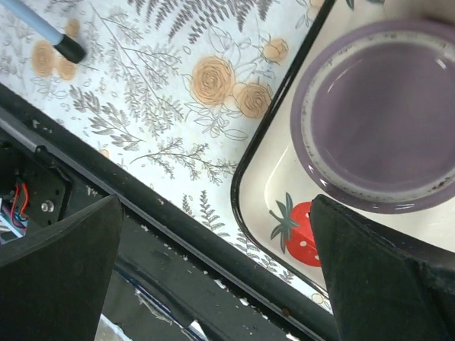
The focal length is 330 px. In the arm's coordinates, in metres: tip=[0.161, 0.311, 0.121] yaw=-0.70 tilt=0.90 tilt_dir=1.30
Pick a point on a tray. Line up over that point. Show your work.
Tray: pixel (254, 184)
Where the gripper would land: (285, 176)
Offset right in the picture ≈ -0.023 m
Offset up in the picture ≈ -0.007 m
Picture right, in the arm's axes = (cos(yaw), sin(yaw)) = (cos(-0.70), sin(-0.70)) = (0.765, -0.644)
Picture up, in the arm's axes = (-sin(yaw), cos(yaw)) = (0.644, 0.765)
Move = offset right * picture right + offset up * picture up = -0.023 * (0.765, -0.644) + (-0.007) * (0.644, 0.765) = (-0.022, 0.009) m
Target = tip + move = (0.161, 0.311) + (-0.022, 0.009) = (0.139, 0.320) m
Distance to move = sqrt((-0.022)^2 + 0.009^2) = 0.024 m
Already lined up (within 0.02 m)? 0.024 >= 0.02, so no
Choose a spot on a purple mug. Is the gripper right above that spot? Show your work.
Purple mug: pixel (398, 113)
Where the gripper would land: (285, 176)
Offset right in the picture ≈ 0.073 m
Offset up in the picture ≈ 0.039 m
Picture right, in the arm's axes = (cos(yaw), sin(yaw)) = (cos(-0.70), sin(-0.70)) = (0.765, -0.644)
Picture up, in the arm's axes = (-sin(yaw), cos(yaw)) = (0.644, 0.765)
Move = offset right * picture right + offset up * picture up = 0.073 * (0.765, -0.644) + 0.039 * (0.644, 0.765) = (0.081, -0.017) m
Target = tip + move = (0.161, 0.311) + (0.081, -0.017) = (0.242, 0.294) m
Distance to move = sqrt(0.081^2 + (-0.017)^2) = 0.083 m
Lined up (within 0.02 m)? 0.083 >= 0.02, so no
